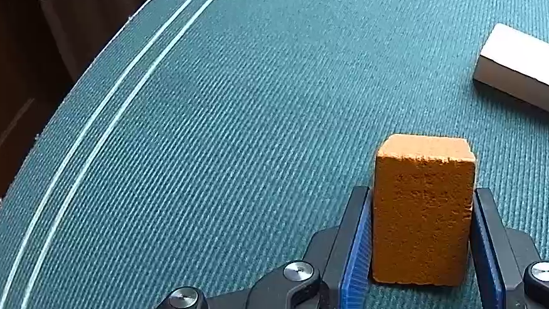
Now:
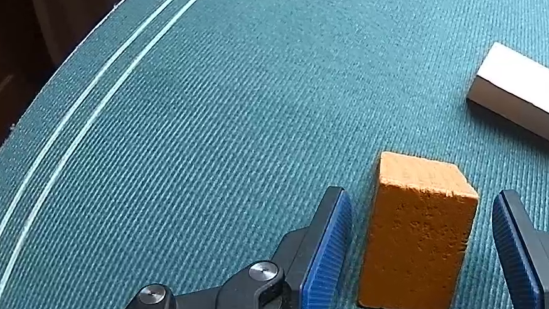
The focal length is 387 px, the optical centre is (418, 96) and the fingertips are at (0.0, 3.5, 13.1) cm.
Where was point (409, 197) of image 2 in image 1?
[406, 167]
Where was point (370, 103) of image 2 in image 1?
[378, 89]
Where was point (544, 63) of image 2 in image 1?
out of view
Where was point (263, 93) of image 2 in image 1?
[275, 87]
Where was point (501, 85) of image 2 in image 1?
[505, 63]
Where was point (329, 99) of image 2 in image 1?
[339, 88]
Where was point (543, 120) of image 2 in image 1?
out of view
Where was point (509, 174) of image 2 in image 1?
[518, 149]
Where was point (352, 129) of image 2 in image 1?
[361, 115]
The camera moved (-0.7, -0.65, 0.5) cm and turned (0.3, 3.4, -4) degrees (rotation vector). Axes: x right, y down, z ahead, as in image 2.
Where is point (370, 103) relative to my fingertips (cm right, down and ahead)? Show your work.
In image 1: (378, 89)
Lens distortion: small
With the camera's turn undone = (378, 89) rotated by (-0.3, -3.4, 4) degrees = (355, 87)
Parallax in y = 87 - 103 = -16 px
Pixels from centre = 87 - 96 = -9 px
Depth = (focal length · move down - pixels from centre · move ahead) / parallax = (387 · (-0.65) - (-9) · 0.5) / (-16) = (-251.55 - (-4.5)) / (-16) = -247.05 / (-16) = 15.4 cm
Right of the camera = (x - centre x) · depth / focal length = (370 - 418) · 15.4 / 387 = -1.9 cm
Down from the camera = (y - centre y) · depth / focal length = (103 - 96) · 15.4 / 387 = 0.3 cm
Offset = (right, down, depth) - fingertips = (-1.9, 0.3, 15.4) - (0.0, 3.5, 13.1) = (-1.9, -3.2, 2.3) cm
Between the fingers? no
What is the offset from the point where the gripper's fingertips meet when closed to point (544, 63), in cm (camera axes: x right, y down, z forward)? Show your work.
In image 1: out of view, so can't triangulate
Estimated depth ≈ 20.7 cm
Right of the camera ≈ 7.0 cm
Down from the camera ≈ -1.8 cm
Offset = (right, down, depth) - fingertips = (7.0, -1.8, 20.7) - (0.0, 3.5, 13.1) = (7.0, -5.3, 7.6) cm
Between the fingers? no
